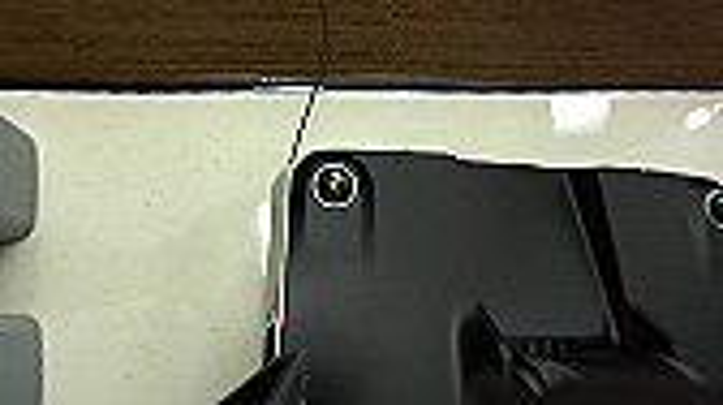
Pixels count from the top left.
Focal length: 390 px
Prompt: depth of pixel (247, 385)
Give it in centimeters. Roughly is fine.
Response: 10 centimeters

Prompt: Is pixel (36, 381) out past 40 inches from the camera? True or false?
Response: False

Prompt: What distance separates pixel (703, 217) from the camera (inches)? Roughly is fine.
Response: 22 inches

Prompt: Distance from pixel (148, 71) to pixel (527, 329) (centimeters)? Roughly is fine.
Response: 81 centimeters

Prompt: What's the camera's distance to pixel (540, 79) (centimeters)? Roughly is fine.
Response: 91 centimeters

